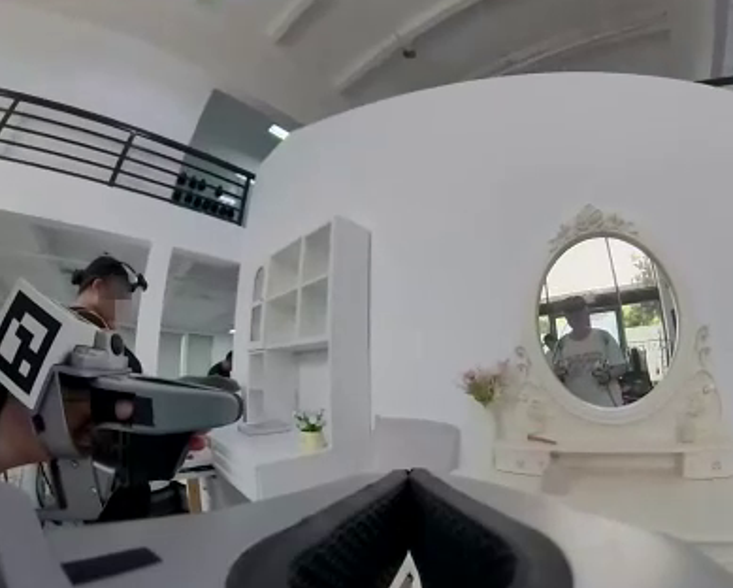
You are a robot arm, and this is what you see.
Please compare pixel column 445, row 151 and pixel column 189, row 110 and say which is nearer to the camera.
pixel column 445, row 151
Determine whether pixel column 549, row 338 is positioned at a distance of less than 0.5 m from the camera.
No
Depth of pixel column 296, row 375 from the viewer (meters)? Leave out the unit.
1.86
